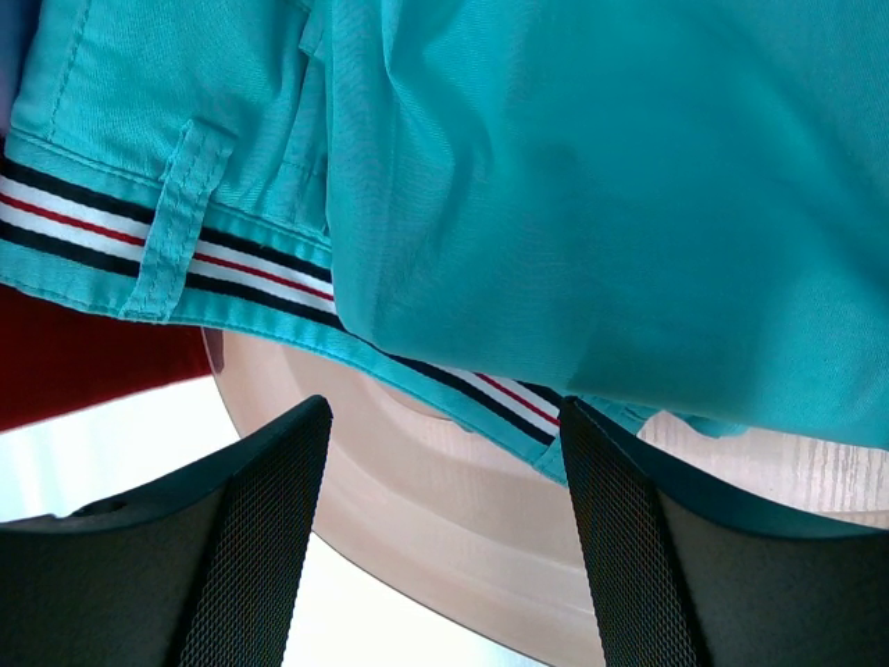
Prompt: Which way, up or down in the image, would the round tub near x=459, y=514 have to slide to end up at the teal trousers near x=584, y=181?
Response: up

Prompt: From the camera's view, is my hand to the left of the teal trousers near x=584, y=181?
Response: Yes.

